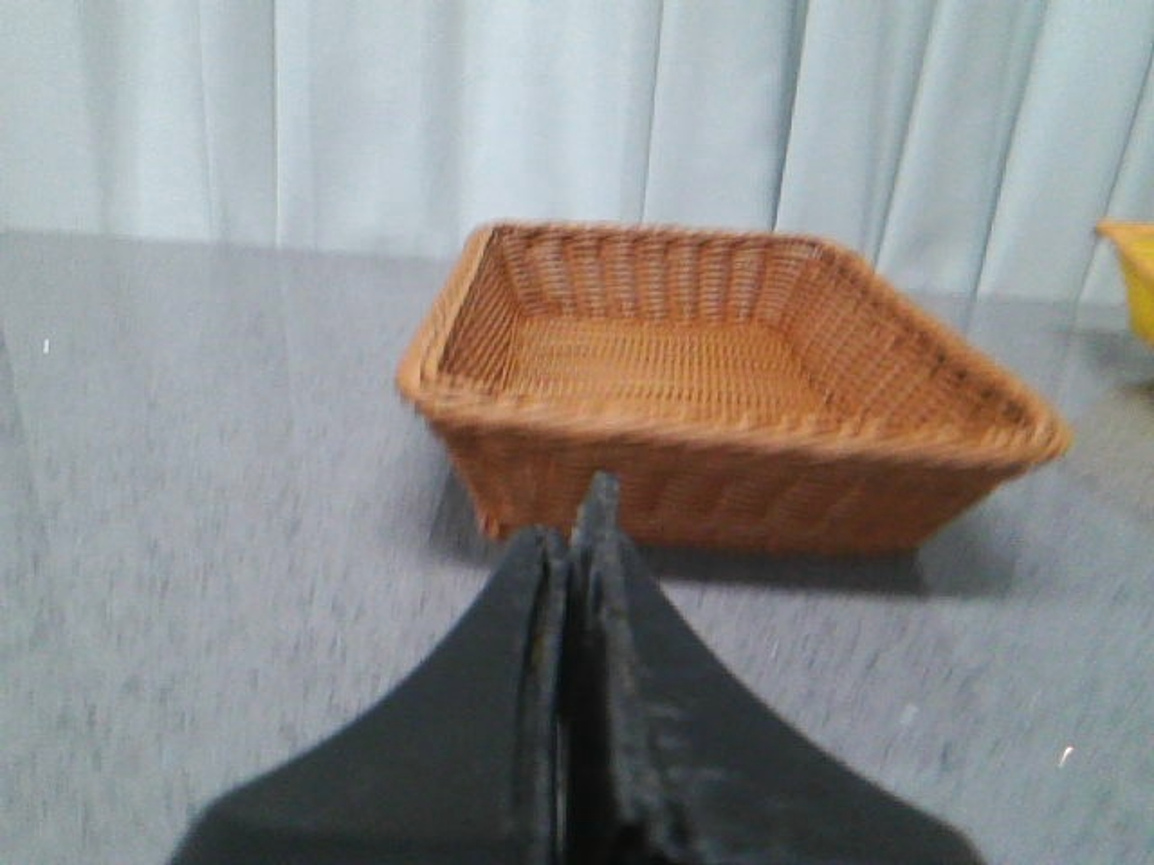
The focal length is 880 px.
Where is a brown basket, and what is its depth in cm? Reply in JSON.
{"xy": [770, 404], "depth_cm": 47.2}
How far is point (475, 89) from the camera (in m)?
0.732
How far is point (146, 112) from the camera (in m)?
0.734
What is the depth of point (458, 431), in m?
0.294
